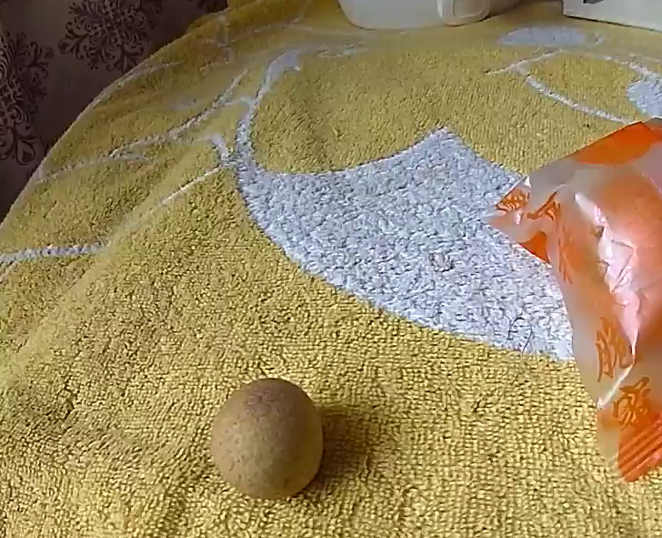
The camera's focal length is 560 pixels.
- Is the surface at 449,73 or the wrapped orange packet seen at 661,292 the nearer one?
- The wrapped orange packet seen at 661,292.
- closest to cam between the surface at 395,93 and the surface at 196,521?
- The surface at 196,521.
- What distance separates the surface at 395,93 from the wrapped orange packet seen at 661,292?
- 20.1 cm.
- From where this photo was taken, how far away is the lone brown fruit seen at 267,438?
- 11.5 cm.
- Tell me how far it is between the lone brown fruit seen at 267,438 and the surface at 619,370.
- 7.8 cm.
